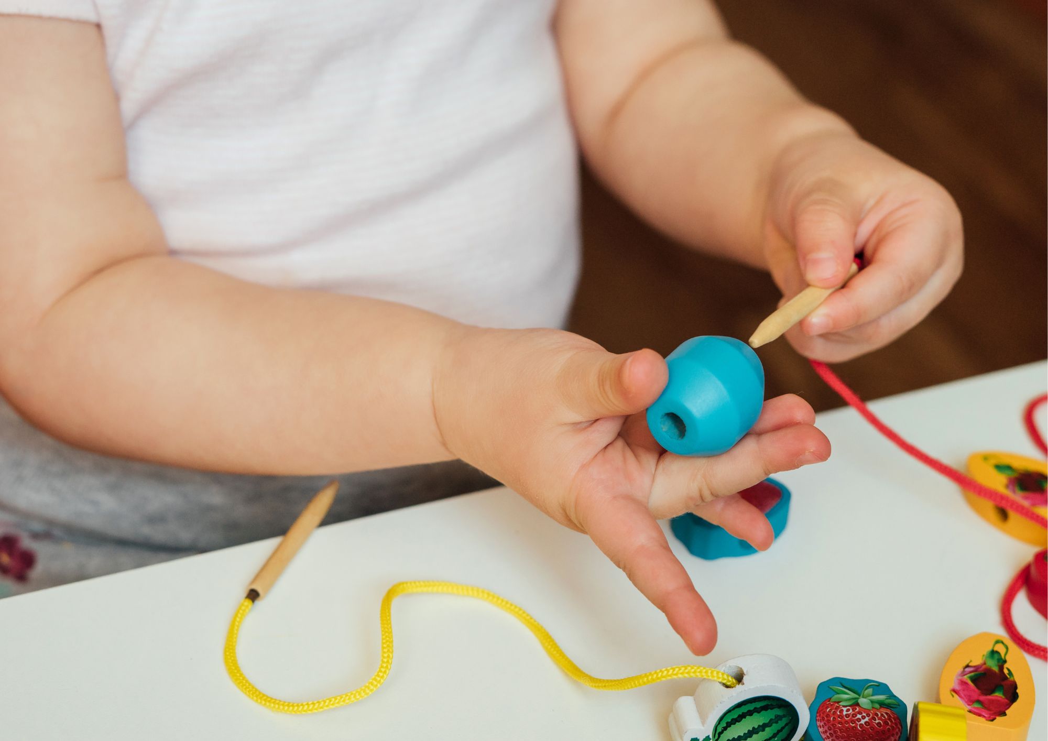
Along the viewing direction, how far away is the teal wooden shape piece at <721, 537>? Tell me briefly. About 343 mm.
Would you say the wooden fruit bead at <707, 396> sits under 400 mm away from the camera? (yes/no) yes
Quick one: depth of the yellow lacing cord at <388, 652>? Answer in a sentence. That's 321 mm.
which one closer to camera, the spot at pixel <174, 156> or the wooden lacing needle at <291, 542>? Tell me briefly. The wooden lacing needle at <291, 542>, it seems.
The spot at pixel <901, 542> is less than 300 mm from camera, true? (yes/no) no
Need the closer of the spot at pixel <101, 25> and the spot at pixel <754, 457> to the camera. Answer in a sentence. The spot at pixel <754, 457> is closer to the camera.
